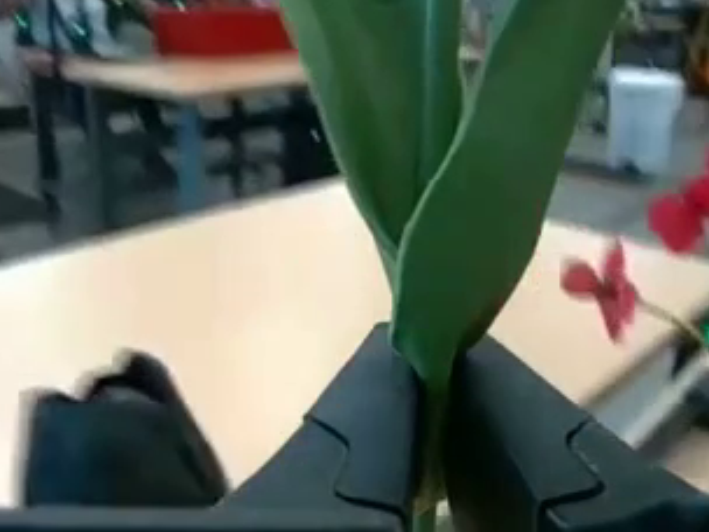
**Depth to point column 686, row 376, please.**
Approx. 73.9 cm.

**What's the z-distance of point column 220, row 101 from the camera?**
Approx. 256.2 cm.

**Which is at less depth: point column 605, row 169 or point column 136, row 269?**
Point column 136, row 269.

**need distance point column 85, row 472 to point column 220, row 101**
Approx. 254.9 cm.

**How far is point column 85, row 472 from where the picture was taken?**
Approx. 11.8 cm.

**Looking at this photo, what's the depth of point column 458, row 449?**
Approx. 8.5 cm.

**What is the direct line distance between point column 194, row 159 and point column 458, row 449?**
Approx. 290.0 cm.

